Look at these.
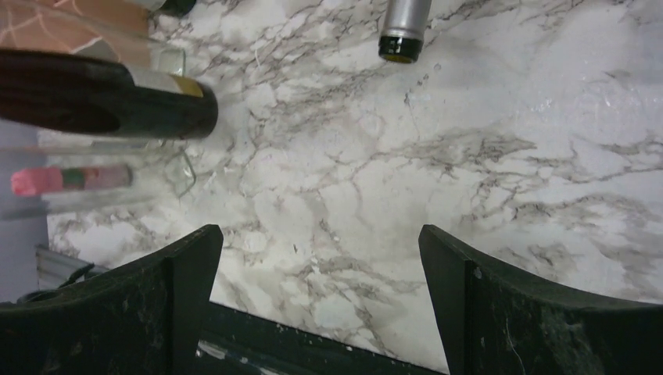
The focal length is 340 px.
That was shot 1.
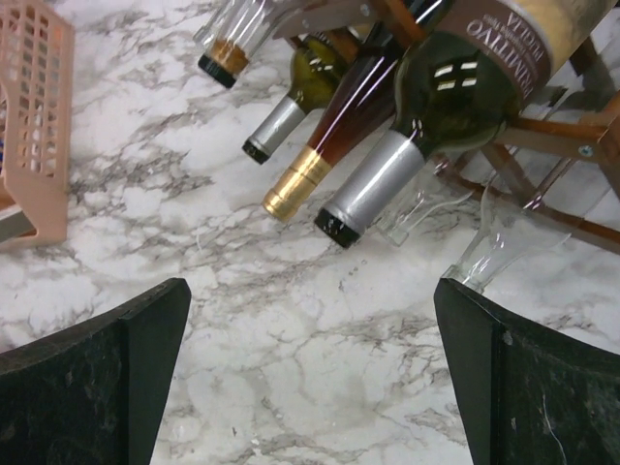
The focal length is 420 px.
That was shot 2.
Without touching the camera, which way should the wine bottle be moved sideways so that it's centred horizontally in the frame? Left.
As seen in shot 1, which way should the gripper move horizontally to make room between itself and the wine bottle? Right.
